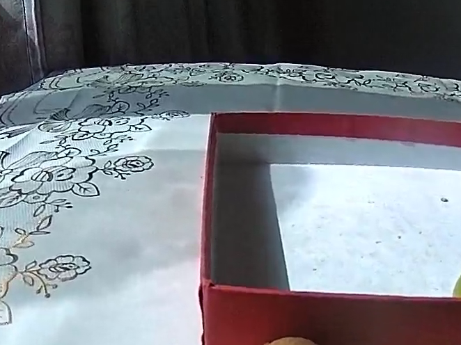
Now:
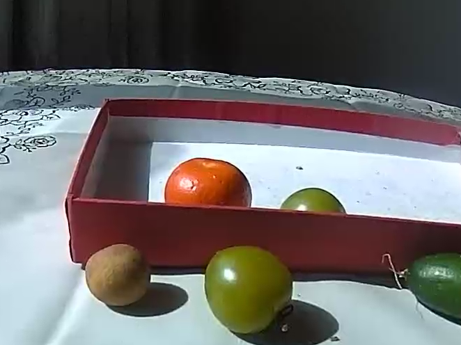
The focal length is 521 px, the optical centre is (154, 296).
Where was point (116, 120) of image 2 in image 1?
[225, 139]
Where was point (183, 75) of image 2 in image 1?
[278, 69]
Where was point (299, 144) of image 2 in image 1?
[435, 165]
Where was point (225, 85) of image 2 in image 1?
[328, 82]
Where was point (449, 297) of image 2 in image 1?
out of view
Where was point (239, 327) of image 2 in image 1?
out of view
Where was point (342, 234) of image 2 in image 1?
out of view
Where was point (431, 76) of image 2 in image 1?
out of view
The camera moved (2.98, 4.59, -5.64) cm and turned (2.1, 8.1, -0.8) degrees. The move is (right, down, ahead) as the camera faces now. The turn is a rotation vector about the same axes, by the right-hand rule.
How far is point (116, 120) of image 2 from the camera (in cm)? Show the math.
In image 1: (225, 139)
Lens distortion: too large to triangulate
Depth by eye: about 37.6 cm
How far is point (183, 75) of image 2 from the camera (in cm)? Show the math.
In image 1: (278, 69)
Lens distortion: too large to triangulate
Depth by eye: about 61.8 cm
